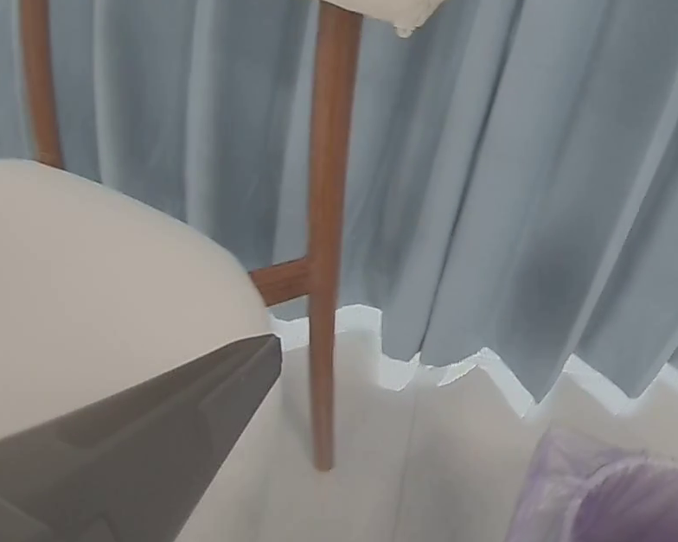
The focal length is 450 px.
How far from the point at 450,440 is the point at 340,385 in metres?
0.194

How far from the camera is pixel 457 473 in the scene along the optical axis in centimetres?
66.3

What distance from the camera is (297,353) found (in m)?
0.817

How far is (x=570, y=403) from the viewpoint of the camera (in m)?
0.747

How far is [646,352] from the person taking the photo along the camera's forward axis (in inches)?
25.80

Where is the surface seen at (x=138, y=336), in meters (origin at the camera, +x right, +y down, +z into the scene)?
(-0.114, 0.041, 0.267)

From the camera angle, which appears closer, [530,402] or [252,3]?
[252,3]

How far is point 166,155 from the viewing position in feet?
2.475

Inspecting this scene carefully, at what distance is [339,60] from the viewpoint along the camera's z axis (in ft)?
0.854

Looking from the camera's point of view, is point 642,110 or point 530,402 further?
point 530,402

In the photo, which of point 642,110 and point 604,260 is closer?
point 642,110

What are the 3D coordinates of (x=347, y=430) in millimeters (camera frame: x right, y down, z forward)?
(5, 243, 711)

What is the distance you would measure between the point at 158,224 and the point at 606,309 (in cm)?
68.8

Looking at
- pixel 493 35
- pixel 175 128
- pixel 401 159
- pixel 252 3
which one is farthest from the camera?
pixel 175 128

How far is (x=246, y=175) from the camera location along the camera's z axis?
0.679 metres

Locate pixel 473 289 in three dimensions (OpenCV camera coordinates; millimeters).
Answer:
(193, 32, 656)

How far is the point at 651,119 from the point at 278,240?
0.541 m

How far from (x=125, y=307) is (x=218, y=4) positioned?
0.397m

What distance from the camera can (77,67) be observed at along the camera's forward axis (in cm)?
66.7

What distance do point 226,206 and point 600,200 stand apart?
21.20 inches

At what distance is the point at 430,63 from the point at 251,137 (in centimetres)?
27.7

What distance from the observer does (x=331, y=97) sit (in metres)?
0.277

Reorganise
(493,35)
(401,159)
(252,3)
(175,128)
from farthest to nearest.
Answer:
1. (175,128)
2. (401,159)
3. (252,3)
4. (493,35)
